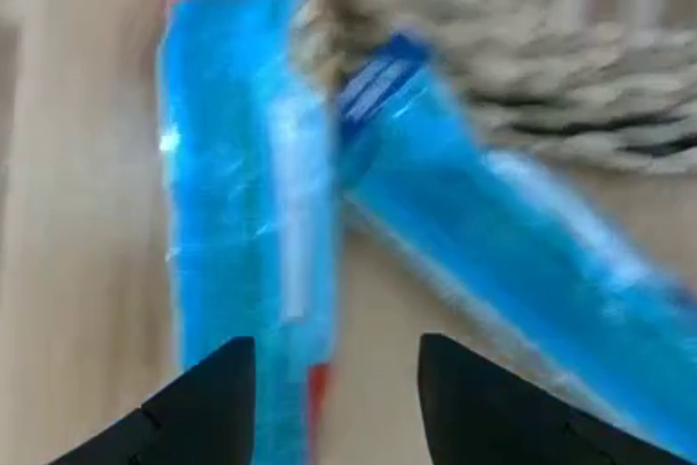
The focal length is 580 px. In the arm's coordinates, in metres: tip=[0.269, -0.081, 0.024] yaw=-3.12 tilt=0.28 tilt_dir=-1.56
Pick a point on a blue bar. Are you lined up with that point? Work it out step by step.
Blue bar: pixel (251, 204)
Where the gripper would land: (335, 344)
Offset right in the picture ≈ -0.017 m
Offset up in the picture ≈ 0.030 m
Picture right, in the arm's axes = (cos(yaw), sin(yaw)) = (cos(-3.12), sin(-3.12)) = (-1.000, -0.022)
Picture up, in the arm's axes = (-sin(yaw), cos(yaw)) = (0.022, -1.000)
Move = offset right × picture right + offset up × picture up = -0.017 × (-1.000, -0.022) + 0.030 × (0.022, -1.000) = (0.018, -0.030) m
Goal = tip + move = (0.269, -0.081) + (0.018, -0.030) = (0.287, -0.111) m
Distance to move = √(0.018² + (-0.030)²) = 0.035 m
Lined up (within 0.02 m)? 0.035 ≥ 0.02, so no
